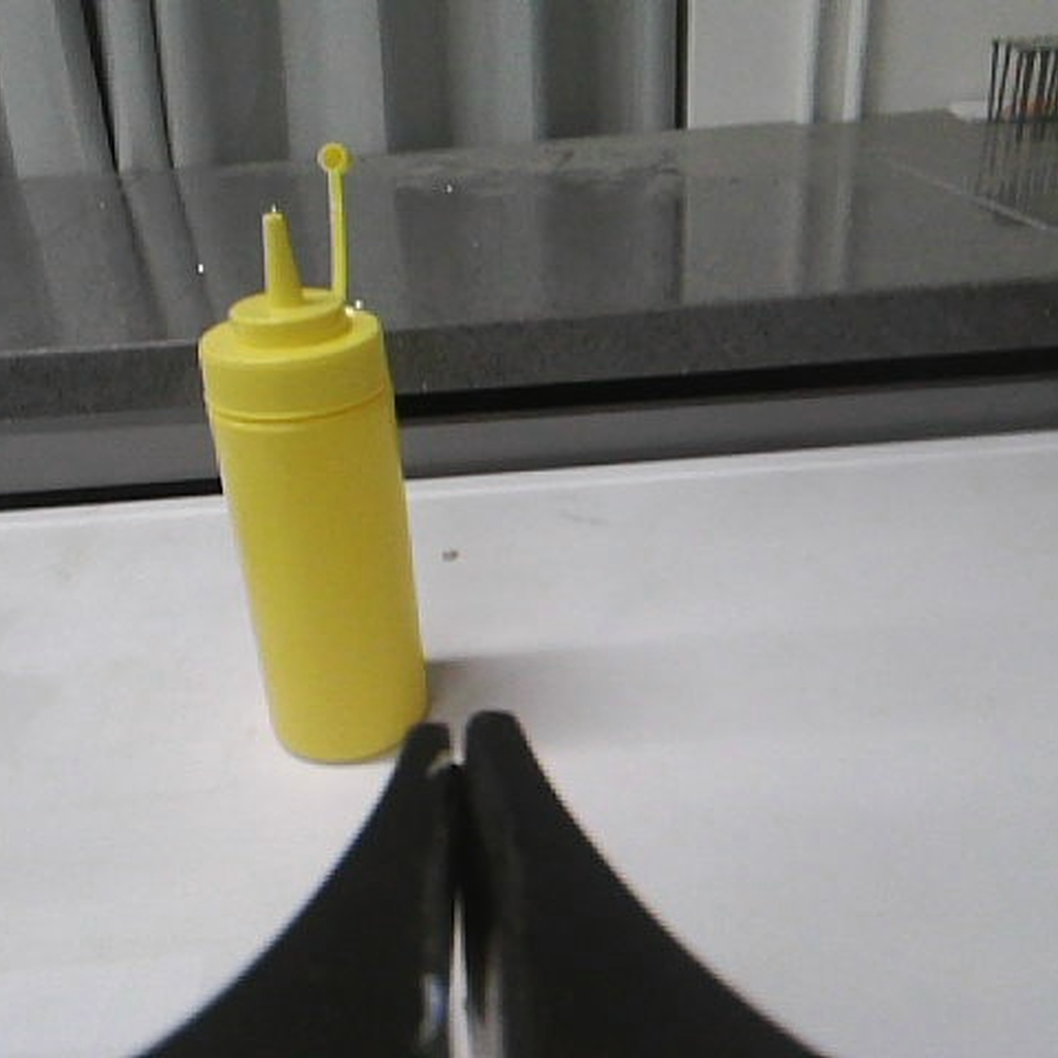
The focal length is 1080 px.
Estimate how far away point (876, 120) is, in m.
1.010
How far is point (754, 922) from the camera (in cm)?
31.6
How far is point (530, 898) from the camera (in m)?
0.080
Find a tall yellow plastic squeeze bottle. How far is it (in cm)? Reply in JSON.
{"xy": [298, 391], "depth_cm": 32.9}
